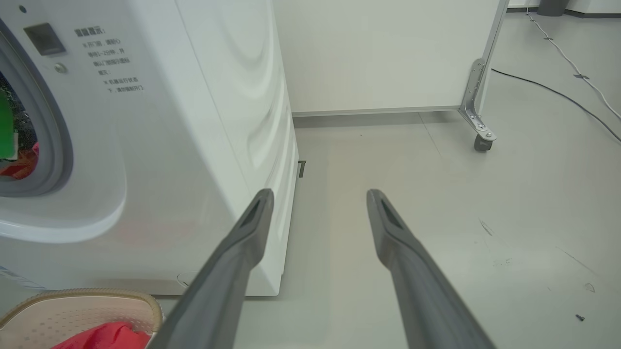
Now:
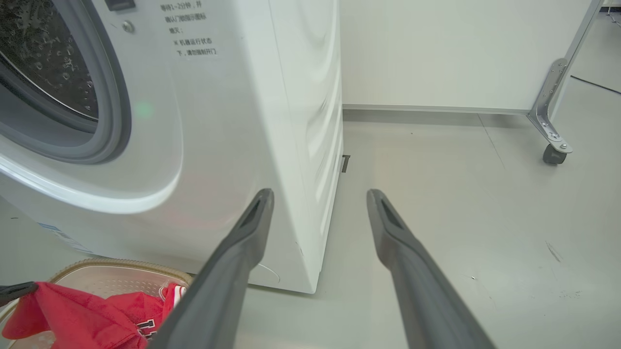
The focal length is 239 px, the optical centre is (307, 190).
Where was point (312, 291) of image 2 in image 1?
[275, 293]
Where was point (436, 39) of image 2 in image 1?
[370, 48]
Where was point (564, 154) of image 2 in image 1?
[490, 141]
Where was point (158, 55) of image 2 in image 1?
[91, 92]
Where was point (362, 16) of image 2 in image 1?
[301, 29]
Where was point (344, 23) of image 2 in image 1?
[285, 37]
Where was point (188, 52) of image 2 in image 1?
[118, 89]
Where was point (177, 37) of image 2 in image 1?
[106, 77]
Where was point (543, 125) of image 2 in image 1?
[472, 117]
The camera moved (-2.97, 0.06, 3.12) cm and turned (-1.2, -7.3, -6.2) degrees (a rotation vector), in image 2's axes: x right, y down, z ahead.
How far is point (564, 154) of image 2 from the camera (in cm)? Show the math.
In image 1: (490, 141)
Lens distortion: too large to triangulate
Estimated depth: about 60.3 cm
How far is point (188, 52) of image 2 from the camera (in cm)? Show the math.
In image 1: (118, 89)
Lens distortion: small
Corrected for the turn = (118, 89) rotated by (1.2, 7.3, 6.2) degrees = (173, 75)
Shift in y = 75 - 52 = 23 px
Pixels from centre = 75 - 190 = -115 px
Depth = (focal length * move down - pixels from centre * move ahead) / shift = (239 * 0.06 - (-115) * 3.12) / 23 = (14.34 - (-358.8)) / 23 = 373.14 / 23 = 16.2 cm
